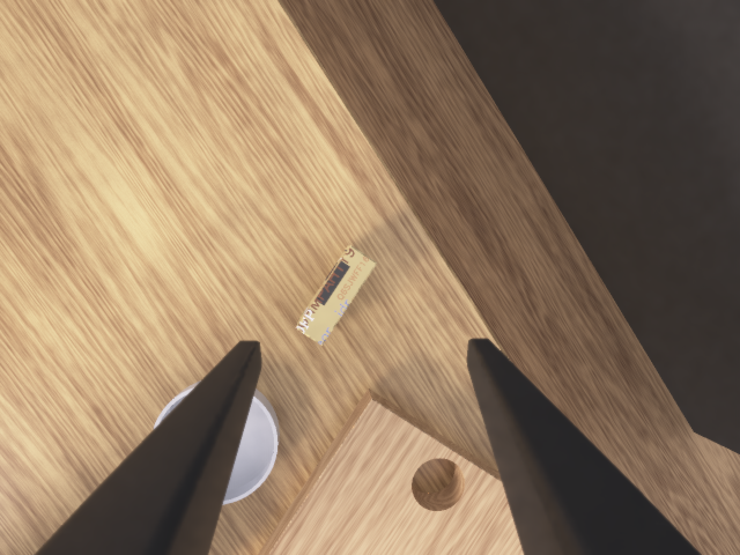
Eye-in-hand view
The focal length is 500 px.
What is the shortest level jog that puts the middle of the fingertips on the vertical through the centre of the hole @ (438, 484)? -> 11.5 cm.
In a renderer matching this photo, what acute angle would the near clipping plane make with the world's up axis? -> 83 deg.
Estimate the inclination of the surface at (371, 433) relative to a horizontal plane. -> 0 deg.
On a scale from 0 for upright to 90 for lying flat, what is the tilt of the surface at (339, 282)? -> 90 deg.
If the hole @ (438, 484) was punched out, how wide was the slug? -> 3.1 cm.
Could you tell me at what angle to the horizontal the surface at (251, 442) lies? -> 0 deg.
